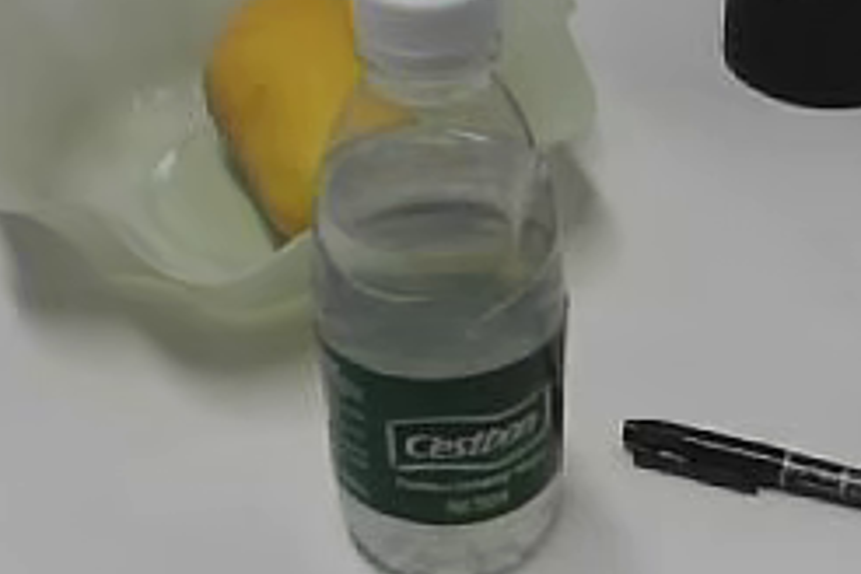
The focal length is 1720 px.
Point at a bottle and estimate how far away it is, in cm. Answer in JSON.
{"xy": [439, 292], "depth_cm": 39.5}
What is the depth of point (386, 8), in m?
0.356
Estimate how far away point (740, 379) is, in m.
0.528
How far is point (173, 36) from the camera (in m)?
0.617
